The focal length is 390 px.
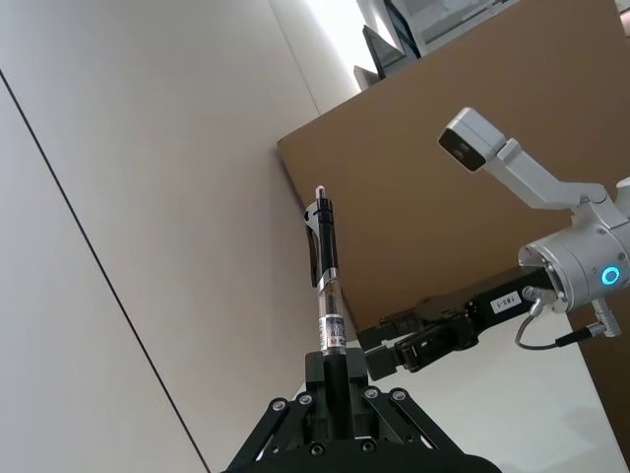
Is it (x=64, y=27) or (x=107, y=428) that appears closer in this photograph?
(x=107, y=428)

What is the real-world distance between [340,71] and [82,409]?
166.2 centimetres

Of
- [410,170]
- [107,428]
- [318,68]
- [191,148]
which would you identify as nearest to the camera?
[107,428]

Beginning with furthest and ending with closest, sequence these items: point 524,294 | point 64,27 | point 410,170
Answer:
point 410,170, point 64,27, point 524,294

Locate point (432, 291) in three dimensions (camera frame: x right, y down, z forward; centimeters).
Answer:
(27.6, 14.4, 92.1)

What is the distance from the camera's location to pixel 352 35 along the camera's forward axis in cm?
218.5

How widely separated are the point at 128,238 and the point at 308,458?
1.755 feet

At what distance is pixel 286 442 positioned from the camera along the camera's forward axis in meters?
0.132

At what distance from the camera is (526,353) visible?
0.655 m

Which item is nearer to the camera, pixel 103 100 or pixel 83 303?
pixel 83 303

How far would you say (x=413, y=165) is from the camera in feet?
2.852

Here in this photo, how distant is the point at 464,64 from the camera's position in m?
0.787

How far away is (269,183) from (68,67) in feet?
1.547

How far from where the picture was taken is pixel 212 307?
2.178 ft

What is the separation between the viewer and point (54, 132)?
0.519m

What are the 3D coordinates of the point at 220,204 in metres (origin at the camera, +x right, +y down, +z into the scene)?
(-0.191, -0.051, 0.766)

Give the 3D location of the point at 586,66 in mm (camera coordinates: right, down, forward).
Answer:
(502, -305, 715)

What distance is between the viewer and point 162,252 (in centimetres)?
61.3

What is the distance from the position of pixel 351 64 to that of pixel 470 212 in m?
1.393

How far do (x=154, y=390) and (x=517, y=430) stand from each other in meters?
0.480

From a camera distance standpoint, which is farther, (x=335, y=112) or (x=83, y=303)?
(x=335, y=112)

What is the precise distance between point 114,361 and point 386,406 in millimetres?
461

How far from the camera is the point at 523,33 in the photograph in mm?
739
